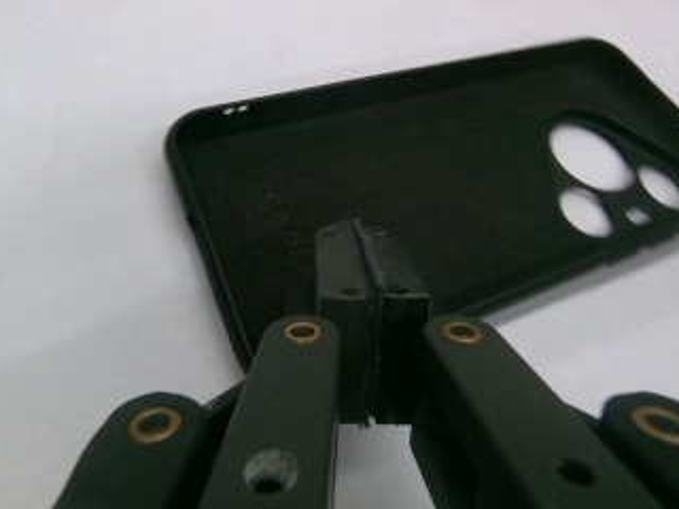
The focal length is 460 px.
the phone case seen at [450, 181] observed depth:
0.144 m
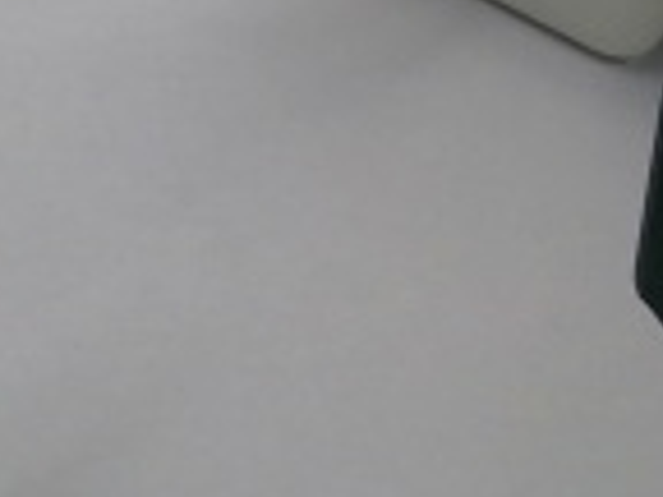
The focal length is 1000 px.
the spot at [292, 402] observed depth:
0.237 m
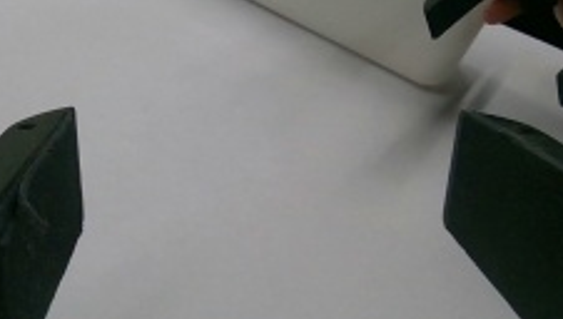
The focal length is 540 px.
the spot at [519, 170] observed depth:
0.095 m
